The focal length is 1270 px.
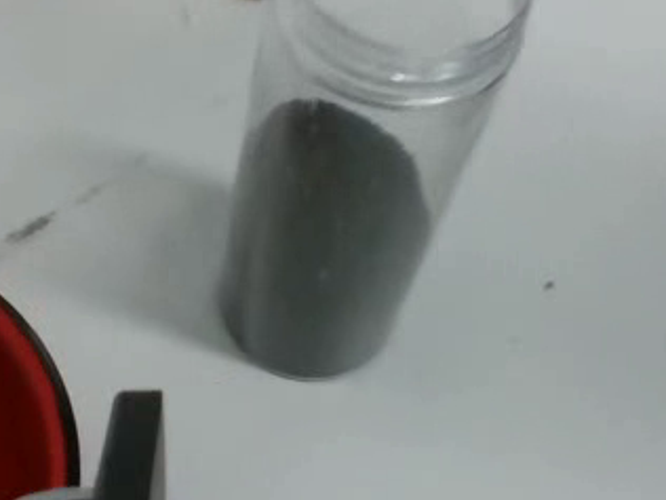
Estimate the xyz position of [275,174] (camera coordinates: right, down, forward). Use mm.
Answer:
(-16, -21, 355)

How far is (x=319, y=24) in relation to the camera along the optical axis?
0.972ft

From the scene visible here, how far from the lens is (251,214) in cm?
38.3

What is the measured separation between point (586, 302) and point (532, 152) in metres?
0.066

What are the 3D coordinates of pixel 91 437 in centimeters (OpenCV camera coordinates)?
(-8.0, 6.3, 41.9)

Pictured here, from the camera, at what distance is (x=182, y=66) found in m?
0.499

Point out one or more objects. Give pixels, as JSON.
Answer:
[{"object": "clear open jar", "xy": [374, 127]}]

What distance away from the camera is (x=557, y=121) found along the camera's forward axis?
515 mm

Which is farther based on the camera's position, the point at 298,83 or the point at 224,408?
the point at 224,408

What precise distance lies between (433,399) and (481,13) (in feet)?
0.547

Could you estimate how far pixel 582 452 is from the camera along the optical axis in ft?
1.463

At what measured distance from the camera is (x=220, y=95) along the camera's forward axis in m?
0.495

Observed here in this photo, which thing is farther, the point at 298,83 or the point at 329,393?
the point at 329,393

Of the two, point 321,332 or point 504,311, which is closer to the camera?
point 321,332

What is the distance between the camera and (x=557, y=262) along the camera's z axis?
48.2 centimetres

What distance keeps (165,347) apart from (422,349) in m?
0.091

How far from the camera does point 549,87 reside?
0.522 m

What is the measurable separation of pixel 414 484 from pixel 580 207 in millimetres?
134
